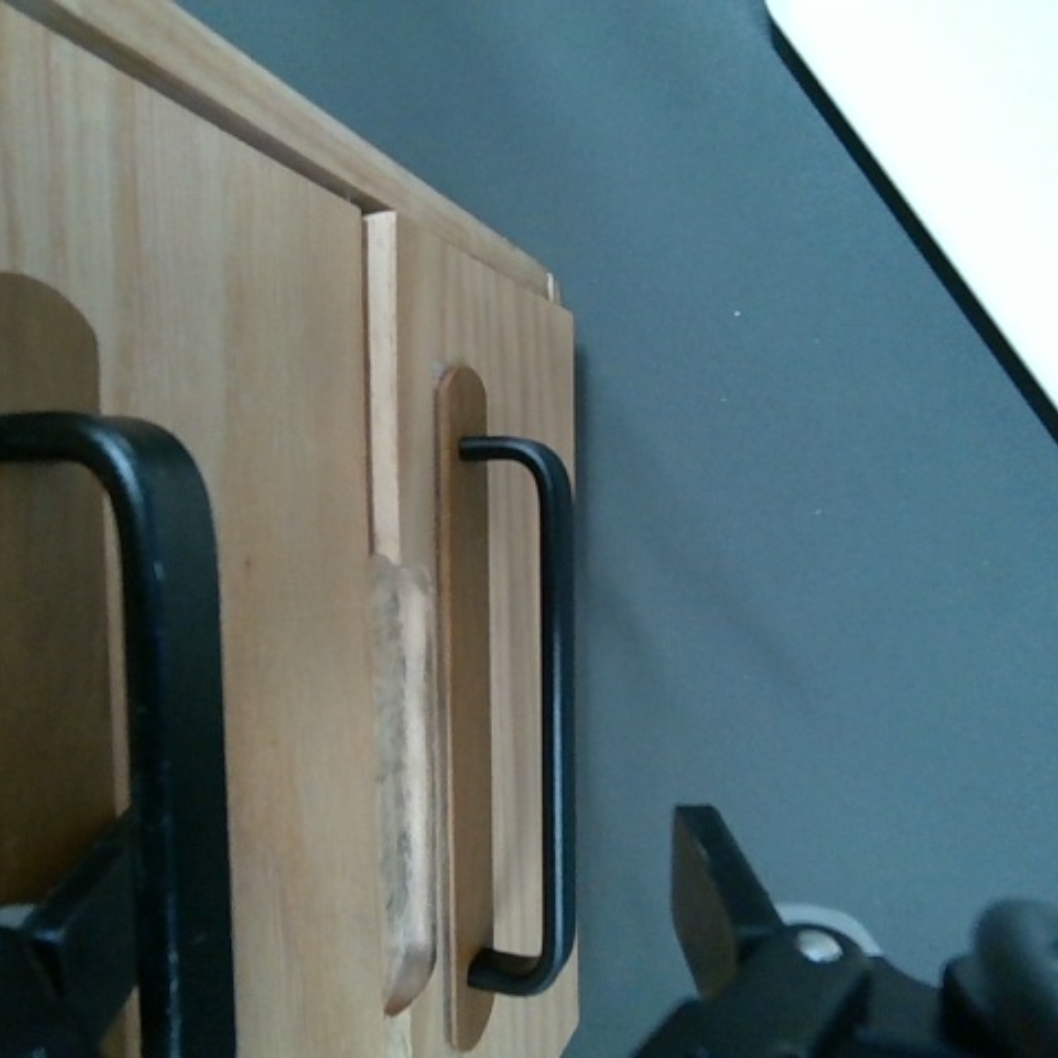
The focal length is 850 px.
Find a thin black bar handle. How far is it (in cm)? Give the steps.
Location: (150, 479)
Endpoints: (85, 415), (235, 1009)
Span in pixels = sqrt((235 - 85)**2 + (1009 - 415)**2) = 613 px
Physical span ~ 8.8 cm
Depth = focal length * physical span / span in pixels = 850 * 8.8 / 613 = 12.2 cm
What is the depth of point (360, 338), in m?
0.220
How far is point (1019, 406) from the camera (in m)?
0.304
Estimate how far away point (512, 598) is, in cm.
28.6
